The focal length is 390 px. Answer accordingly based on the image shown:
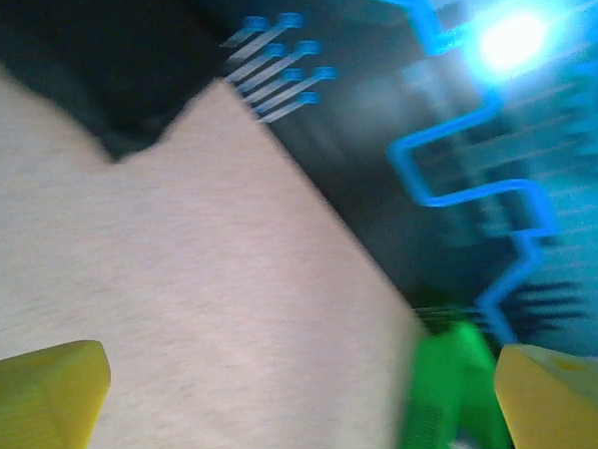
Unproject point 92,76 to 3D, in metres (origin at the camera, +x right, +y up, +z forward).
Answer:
(-0.179, 0.128, 0.332)

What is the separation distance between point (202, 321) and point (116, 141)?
0.203 m

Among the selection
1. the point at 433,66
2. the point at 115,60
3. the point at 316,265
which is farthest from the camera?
the point at 316,265

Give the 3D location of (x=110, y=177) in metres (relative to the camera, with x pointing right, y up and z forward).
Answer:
(-0.182, 0.045, 0.373)

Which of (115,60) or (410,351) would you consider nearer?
(115,60)

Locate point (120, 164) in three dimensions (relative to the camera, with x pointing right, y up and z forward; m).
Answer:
(-0.177, 0.059, 0.384)

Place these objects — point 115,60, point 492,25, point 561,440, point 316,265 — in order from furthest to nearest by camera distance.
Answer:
point 316,265 → point 492,25 → point 115,60 → point 561,440

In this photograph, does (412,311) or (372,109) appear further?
(412,311)

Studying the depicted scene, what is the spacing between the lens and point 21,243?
30.6 centimetres

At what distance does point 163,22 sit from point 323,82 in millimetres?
197

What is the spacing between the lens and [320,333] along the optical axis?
0.569m

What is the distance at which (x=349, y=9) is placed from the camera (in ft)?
1.378

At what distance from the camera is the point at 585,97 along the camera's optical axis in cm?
41.6

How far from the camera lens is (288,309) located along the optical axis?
0.528m

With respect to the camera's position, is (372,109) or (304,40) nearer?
(304,40)

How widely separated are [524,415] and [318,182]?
0.551 meters

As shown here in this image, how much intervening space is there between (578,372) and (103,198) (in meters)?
0.378

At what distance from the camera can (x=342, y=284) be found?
0.637m

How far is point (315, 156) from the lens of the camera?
1.922 ft

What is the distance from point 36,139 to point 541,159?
550 mm

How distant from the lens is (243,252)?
48.7cm

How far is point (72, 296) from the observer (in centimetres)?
32.7

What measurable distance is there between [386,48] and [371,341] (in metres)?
0.460
